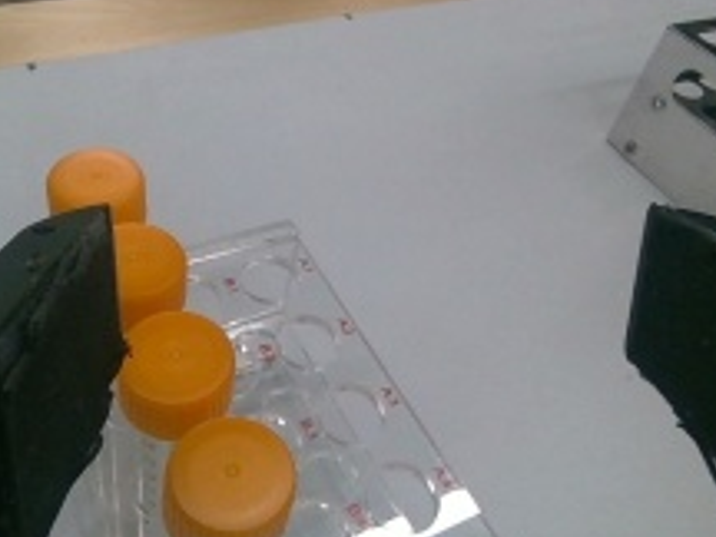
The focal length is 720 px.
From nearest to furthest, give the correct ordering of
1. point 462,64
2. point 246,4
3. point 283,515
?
point 283,515, point 462,64, point 246,4

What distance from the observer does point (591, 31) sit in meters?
0.504

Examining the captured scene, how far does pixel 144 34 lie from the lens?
440mm

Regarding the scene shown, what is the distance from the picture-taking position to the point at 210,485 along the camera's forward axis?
0.110 metres

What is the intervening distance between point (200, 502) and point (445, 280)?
222 mm

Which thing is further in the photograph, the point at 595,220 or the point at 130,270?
the point at 595,220

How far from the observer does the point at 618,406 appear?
29.1 centimetres

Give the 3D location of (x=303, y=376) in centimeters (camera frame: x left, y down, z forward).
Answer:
(1.5, 2.8, 18.9)

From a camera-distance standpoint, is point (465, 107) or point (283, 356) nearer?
point (283, 356)

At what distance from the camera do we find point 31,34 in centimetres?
41.8

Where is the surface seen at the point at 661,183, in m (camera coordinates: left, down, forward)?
(-0.159, -0.045, 0.391)

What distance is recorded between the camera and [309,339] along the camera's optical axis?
0.198 meters

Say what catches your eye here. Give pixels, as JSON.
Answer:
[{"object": "clear rack", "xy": [329, 339]}]

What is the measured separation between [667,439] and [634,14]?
14.28 inches

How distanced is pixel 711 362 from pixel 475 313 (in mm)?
221

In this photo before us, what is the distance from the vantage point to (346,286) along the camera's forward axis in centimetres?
30.6

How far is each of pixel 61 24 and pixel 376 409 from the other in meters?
0.362

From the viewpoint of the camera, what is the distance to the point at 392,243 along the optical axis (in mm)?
328
